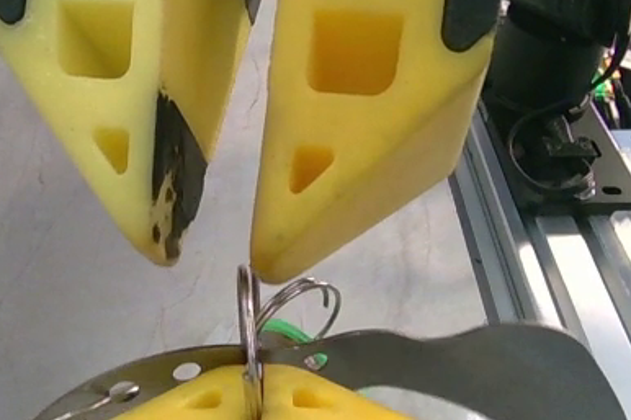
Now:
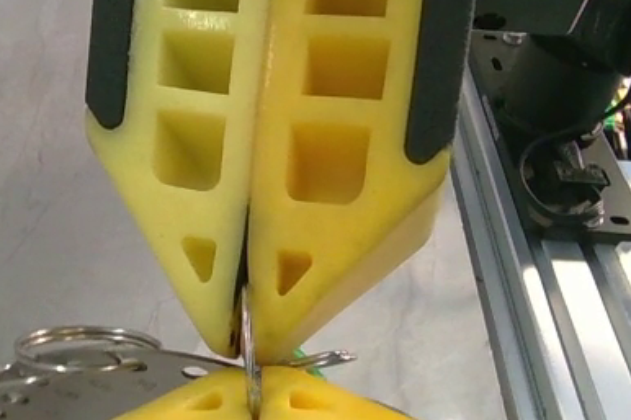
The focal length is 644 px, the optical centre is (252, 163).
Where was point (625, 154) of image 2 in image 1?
[617, 123]
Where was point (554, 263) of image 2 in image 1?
[549, 239]
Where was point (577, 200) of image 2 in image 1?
[569, 173]
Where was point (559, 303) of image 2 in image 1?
[556, 276]
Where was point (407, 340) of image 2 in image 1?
[406, 326]
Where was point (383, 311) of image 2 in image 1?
[381, 299]
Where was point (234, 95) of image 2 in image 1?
moved
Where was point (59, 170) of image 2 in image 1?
[60, 189]
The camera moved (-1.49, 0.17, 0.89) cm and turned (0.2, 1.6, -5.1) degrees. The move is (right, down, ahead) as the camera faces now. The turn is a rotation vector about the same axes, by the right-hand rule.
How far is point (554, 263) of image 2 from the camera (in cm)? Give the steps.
Match in image 1: (549, 239)
Lens distortion: small
Corrected for the turn = (549, 239) rotated by (-0.2, -1.6, 5.1) degrees = (520, 265)
Disparity in x = 520 - 554 = -34 px
Pixels from centre = 520 - 252 = 268 px
Depth = (focal length × move right - pixels from centre × move ahead) / disparity = (644 × (-1.49) - 268 × 0.89) / (-34) = (-959.56 - 238.52) / (-34) = -1198.08 / (-34) = 35.2 cm
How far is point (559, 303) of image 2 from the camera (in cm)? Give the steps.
Match in image 1: (556, 276)
Lens distortion: small
Corrected for the turn = (556, 276) rotated by (-0.2, -1.6, 5.1) degrees = (523, 302)
Disparity in x = 523 - 559 = -36 px
Pixels from centre = 523 - 252 = 271 px
Depth = (focal length × move right - pixels from centre × move ahead) / disparity = (644 × (-1.49) - 271 × 0.89) / (-36) = (-959.56 - 241.19) / (-36) = -1200.75 / (-36) = 33.4 cm
